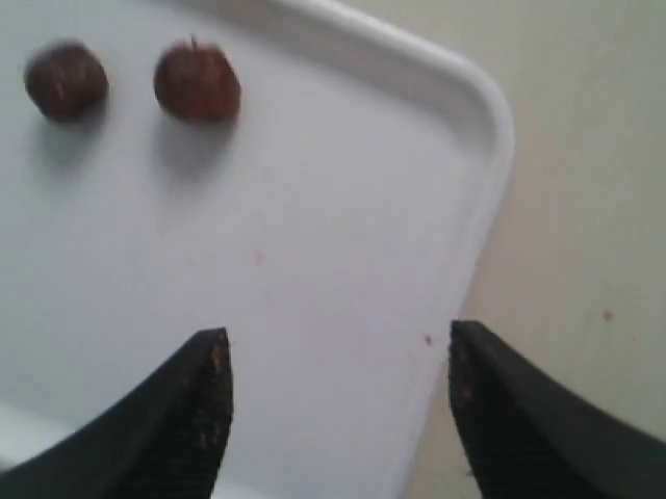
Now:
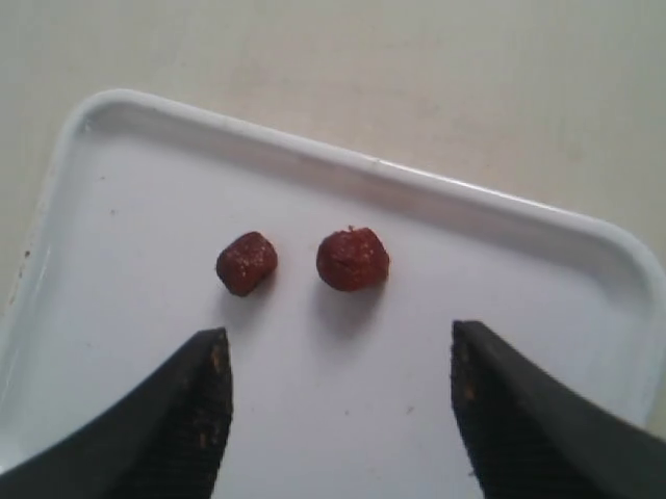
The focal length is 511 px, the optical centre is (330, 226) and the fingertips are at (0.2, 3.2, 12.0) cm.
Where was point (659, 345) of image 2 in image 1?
[496, 188]
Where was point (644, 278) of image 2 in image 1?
[491, 120]
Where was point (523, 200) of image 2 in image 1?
[384, 28]
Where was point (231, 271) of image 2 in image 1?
[44, 89]
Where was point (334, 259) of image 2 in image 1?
[176, 80]
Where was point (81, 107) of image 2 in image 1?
out of view
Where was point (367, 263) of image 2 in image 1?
[216, 88]
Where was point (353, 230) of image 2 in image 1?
[197, 45]
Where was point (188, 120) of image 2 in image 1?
out of view
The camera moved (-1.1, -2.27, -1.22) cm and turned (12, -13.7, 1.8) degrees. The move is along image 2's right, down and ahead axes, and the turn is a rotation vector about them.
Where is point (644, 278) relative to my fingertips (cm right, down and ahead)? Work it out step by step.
Match in image 1: (491, 120)
Lens distortion: small
Without the rotation = (491, 120) rotated by (-12, 13.7, -1.8) degrees = (632, 216)
Parallax in y = 216 - 278 = -62 px
Pixels from centre = 216 - 226 = -10 px
Depth = (focal length · move down - pixels from centre · move ahead) / parallax = (511 · (-2.27) - (-10) · (-1.22)) / (-62) = (-1159.97 - 12.2) / (-62) = -1172.17 / (-62) = 18.9 cm
Right of the camera = (x - centre x) · depth / focal length = (644 - 330) · 18.9 / 511 = 11.6 cm
Down from the camera = (y - centre y) · depth / focal length = (278 - 226) · 18.9 / 511 = 1.9 cm
Offset = (right, down, depth) - fingertips = (11.6, 1.9, 18.9) - (0.2, 3.2, 12.0) = (11.4, -1.3, 6.9) cm
Would closing now pinch that exact spot? no
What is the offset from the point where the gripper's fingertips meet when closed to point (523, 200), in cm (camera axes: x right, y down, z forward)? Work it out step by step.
Match in image 1: (384, 28)
Lens distortion: small
Without the rotation = (384, 28) rotated by (-12, 13.7, -1.8) degrees = (502, 133)
Parallax in y = 133 - 200 = -67 px
Pixels from centre = 133 - 226 = -93 px
Depth = (focal length · move down - pixels from centre · move ahead) / parallax = (511 · (-2.27) - (-93) · (-1.22)) / (-67) = (-1159.97 - 113.46) / (-67) = -1273.43 / (-67) = 19.0 cm
Right of the camera = (x - centre x) · depth / focal length = (523 - 330) · 19.0 / 511 = 7.2 cm
Down from the camera = (y - centre y) · depth / focal length = (200 - 226) · 19.0 / 511 = -1.0 cm
Offset = (right, down, depth) - fingertips = (7.2, -1.0, 19.0) - (0.2, 3.2, 12.0) = (7.0, -4.2, 7.0) cm
Would closing now pinch that exact spot? no
